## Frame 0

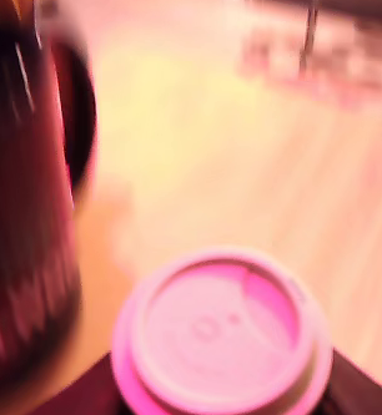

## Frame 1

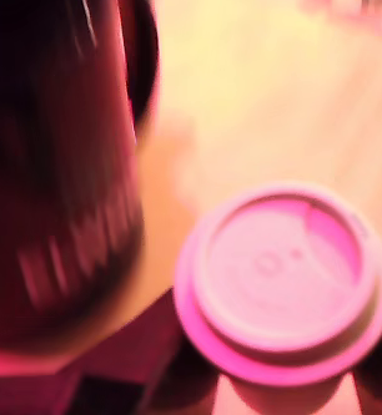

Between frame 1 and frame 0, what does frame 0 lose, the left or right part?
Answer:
Left
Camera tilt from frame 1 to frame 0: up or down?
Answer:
Up
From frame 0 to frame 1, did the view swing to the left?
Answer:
Yes
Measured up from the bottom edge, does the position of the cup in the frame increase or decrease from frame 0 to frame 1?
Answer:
Increase
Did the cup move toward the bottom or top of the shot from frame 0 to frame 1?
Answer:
Top
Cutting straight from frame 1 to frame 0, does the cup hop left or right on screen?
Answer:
Left
